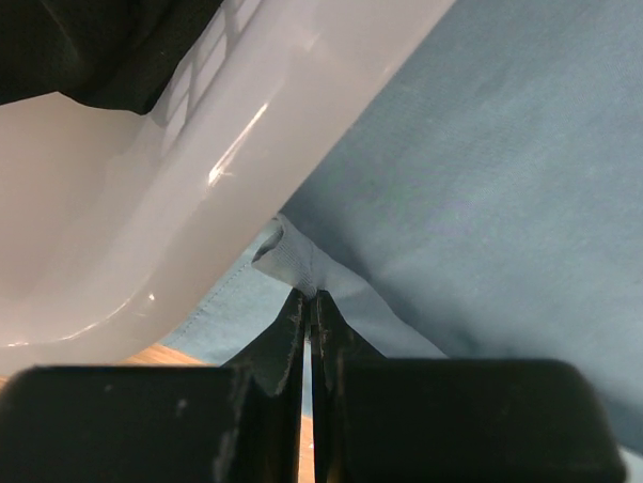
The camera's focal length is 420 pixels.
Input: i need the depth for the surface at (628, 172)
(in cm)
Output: Approximately 16.8 centimeters.
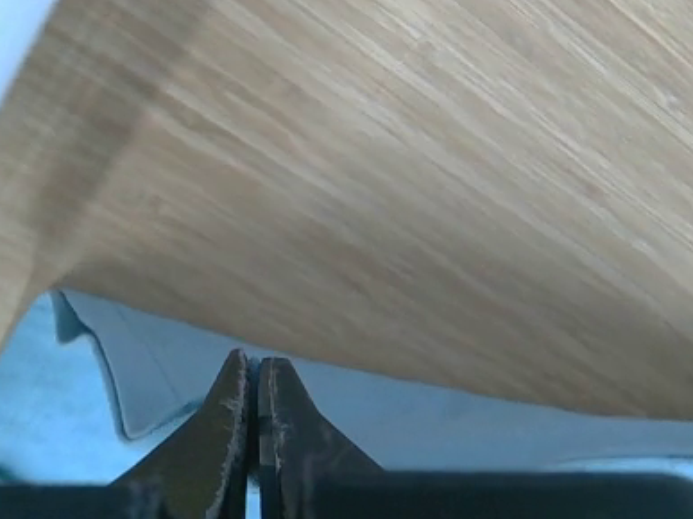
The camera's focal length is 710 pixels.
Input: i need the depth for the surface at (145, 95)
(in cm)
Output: Approximately 24.3 centimeters.
